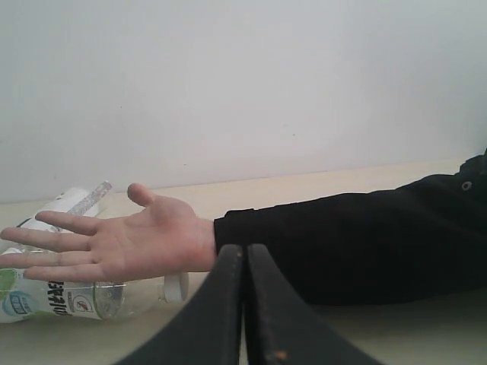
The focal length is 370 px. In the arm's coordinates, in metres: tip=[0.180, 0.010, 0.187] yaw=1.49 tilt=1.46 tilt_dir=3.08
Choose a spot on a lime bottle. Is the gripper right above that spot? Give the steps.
Lime bottle: pixel (62, 297)
Where the gripper would land: below the picture
Error right in the picture: about -0.203 m
Error up in the picture: about 0.187 m
Picture right, in the arm's axes = (cos(yaw), sin(yaw)) = (cos(1.49), sin(1.49)) = (0.081, 0.997)
Picture up, in the arm's axes = (-sin(yaw), cos(yaw)) = (-0.997, 0.081)
Move = error right * picture right + error up * picture up = -0.203 * (0.081, 0.997) + 0.187 * (-0.997, 0.081) = (-0.203, -0.187) m
Goal = tip + move = (0.180, 0.010) + (-0.203, -0.187) = (-0.023, -0.177) m
Distance to move = sqrt((-0.203)^2 + (-0.187)^2) = 0.276 m
Lined up (within 0.02 m)? 0.276 >= 0.02, so no
